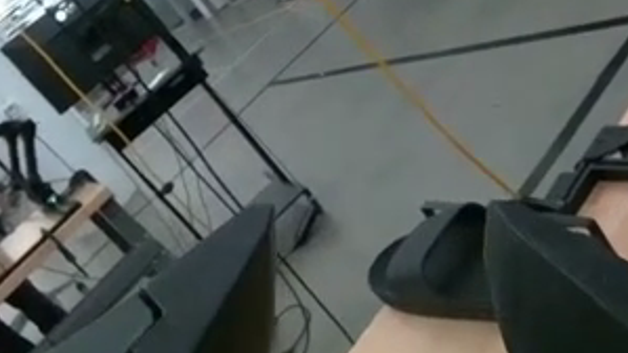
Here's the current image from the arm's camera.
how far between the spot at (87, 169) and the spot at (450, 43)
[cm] 209.4 cm.
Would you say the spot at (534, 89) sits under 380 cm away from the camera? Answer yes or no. Yes.
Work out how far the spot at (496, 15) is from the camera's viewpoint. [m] 3.726 m.
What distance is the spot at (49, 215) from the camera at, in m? 2.794 m.
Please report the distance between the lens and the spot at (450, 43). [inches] 151.7 in.
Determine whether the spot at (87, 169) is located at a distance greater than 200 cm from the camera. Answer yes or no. Yes.
